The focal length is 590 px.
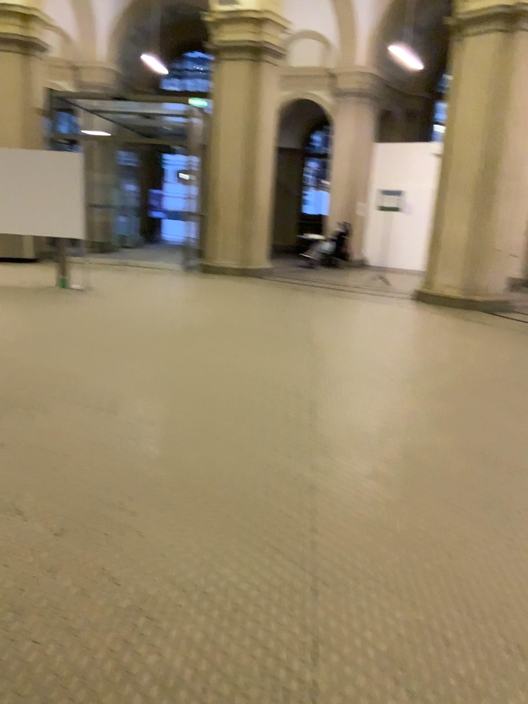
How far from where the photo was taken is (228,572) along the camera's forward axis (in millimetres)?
2195

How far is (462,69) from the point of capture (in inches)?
122

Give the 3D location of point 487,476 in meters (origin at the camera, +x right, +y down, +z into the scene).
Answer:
(1.21, 0.71, 3.16)

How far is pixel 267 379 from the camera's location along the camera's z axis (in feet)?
15.4

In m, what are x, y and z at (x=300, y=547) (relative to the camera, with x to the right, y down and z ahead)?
(0.15, 0.83, 2.39)

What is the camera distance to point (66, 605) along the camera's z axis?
1.97m

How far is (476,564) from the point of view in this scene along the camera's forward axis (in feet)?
7.70

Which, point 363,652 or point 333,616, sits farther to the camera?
point 333,616

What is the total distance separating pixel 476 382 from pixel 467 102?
2.48 meters

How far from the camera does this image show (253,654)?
180cm

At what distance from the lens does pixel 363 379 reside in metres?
4.80

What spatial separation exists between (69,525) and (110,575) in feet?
1.35

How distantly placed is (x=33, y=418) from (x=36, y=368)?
1.04 m

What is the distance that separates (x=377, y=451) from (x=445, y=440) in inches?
20.8

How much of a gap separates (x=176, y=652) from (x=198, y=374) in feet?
9.92

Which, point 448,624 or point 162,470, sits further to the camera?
point 162,470

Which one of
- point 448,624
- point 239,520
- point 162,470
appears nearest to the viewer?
point 448,624

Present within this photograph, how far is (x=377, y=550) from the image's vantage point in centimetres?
240

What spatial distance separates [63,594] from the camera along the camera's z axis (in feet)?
6.63

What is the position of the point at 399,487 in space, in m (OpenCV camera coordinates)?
(0.69, 0.72, 2.97)

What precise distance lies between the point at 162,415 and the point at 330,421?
3.60 ft

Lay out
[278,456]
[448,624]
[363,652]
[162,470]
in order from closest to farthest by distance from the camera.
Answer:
[363,652] → [448,624] → [162,470] → [278,456]

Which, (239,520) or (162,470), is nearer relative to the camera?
(239,520)
